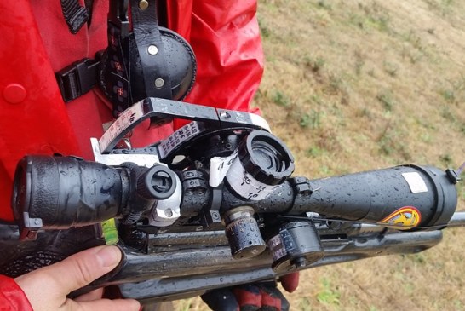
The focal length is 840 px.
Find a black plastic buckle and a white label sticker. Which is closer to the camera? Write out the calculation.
Black plastic buckle: at (77, 78), depth ≈ 81.3 cm
White label sticker: at (121, 124), depth ≈ 71.2 cm
Depths: 71.2 < 81.3
Answer: white label sticker
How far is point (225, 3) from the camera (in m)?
1.06
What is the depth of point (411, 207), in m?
0.87
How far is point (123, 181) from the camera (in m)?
0.68
